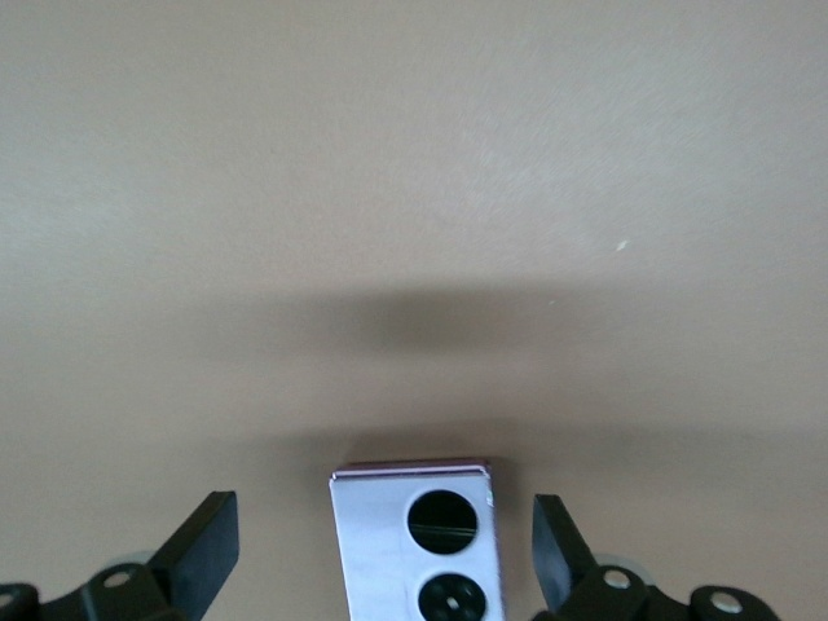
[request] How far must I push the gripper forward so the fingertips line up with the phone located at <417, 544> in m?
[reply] 0.052 metres
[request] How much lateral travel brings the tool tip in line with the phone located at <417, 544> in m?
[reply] 0.010 metres right
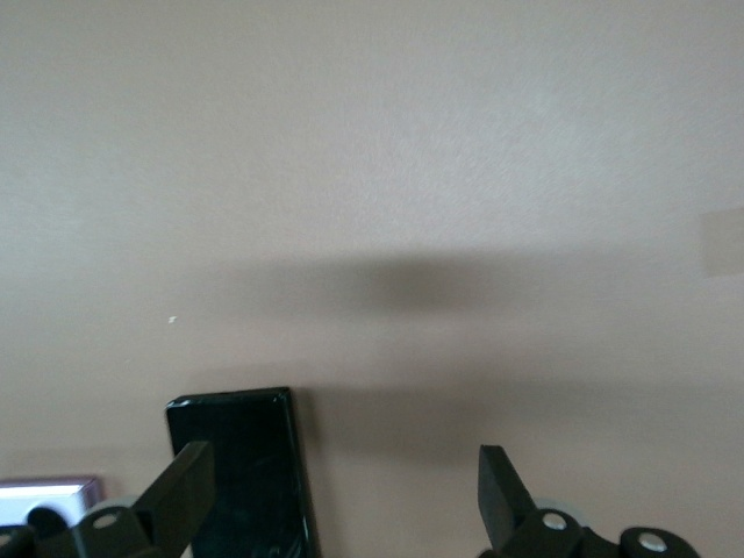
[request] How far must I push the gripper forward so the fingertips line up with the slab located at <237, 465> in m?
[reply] 0.077 metres
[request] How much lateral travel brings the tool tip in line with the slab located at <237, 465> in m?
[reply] 0.065 metres left
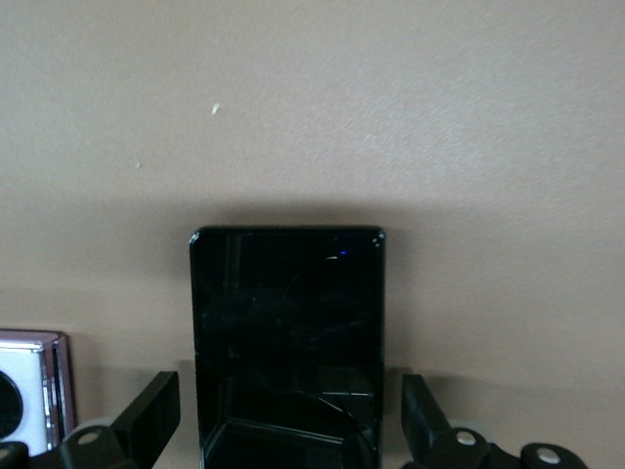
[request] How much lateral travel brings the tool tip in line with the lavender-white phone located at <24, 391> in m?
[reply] 0.103 metres left
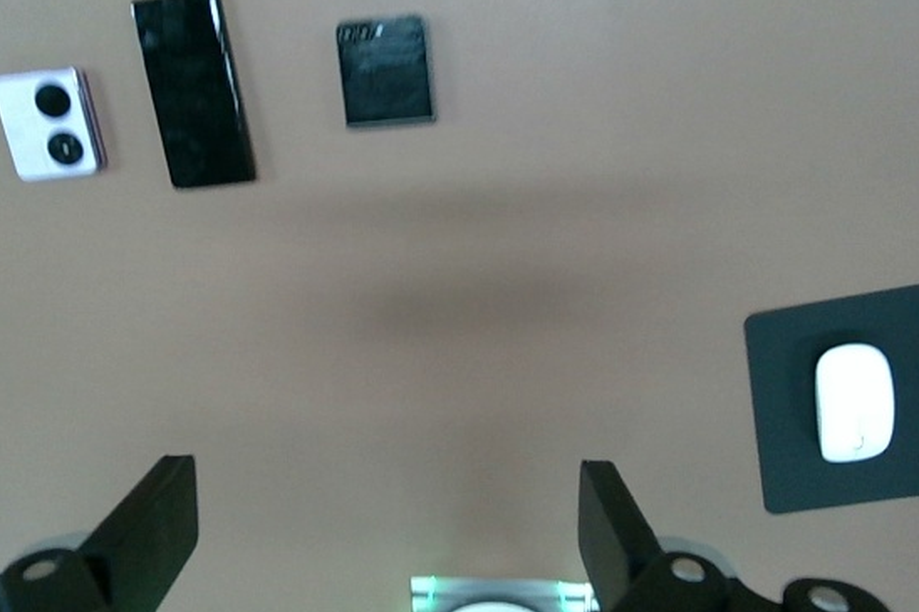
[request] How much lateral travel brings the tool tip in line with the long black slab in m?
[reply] 0.182 metres left
